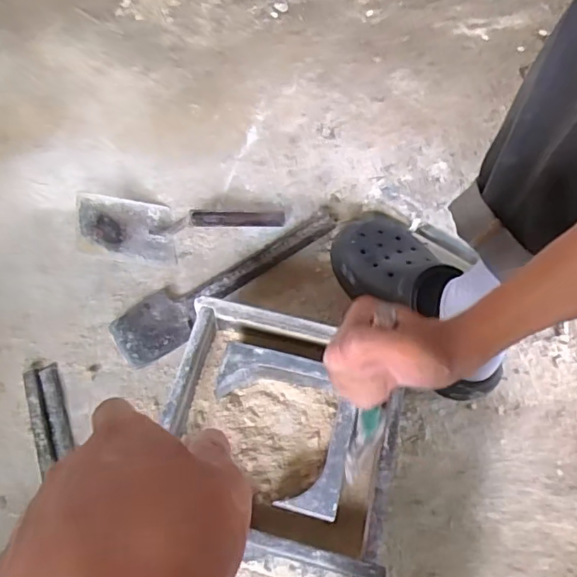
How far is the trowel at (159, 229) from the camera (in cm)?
74.3
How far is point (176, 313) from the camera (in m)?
0.730
